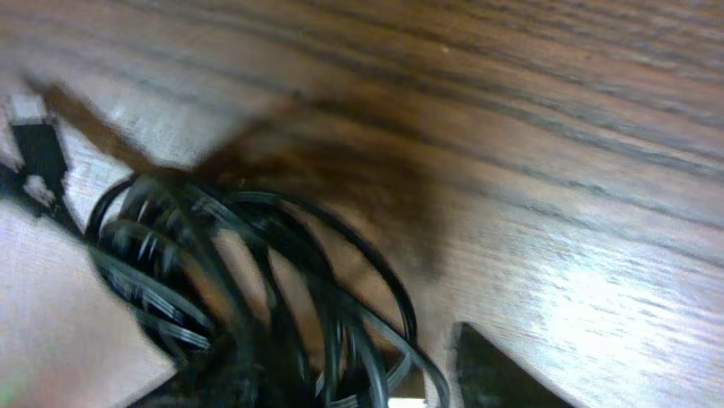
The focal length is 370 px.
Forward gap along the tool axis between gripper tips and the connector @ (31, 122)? Approximately 38 mm.
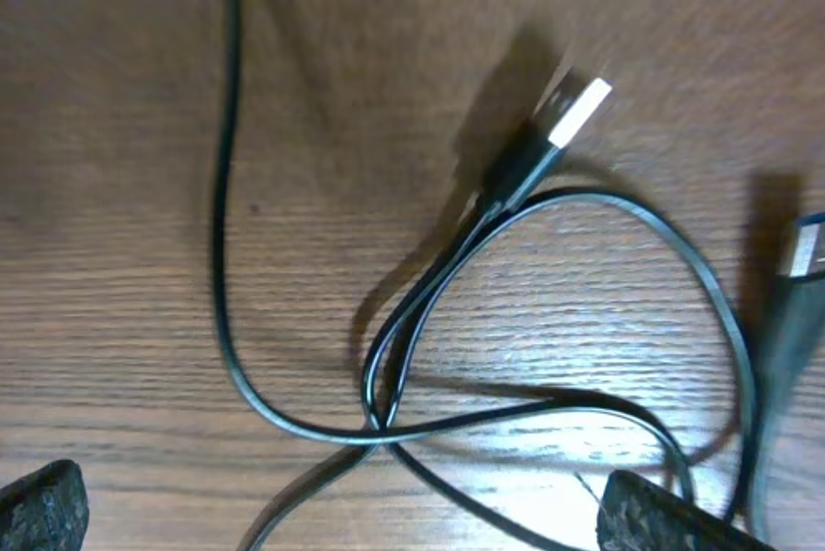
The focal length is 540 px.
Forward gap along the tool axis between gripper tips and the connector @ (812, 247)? Approximately 41 mm.
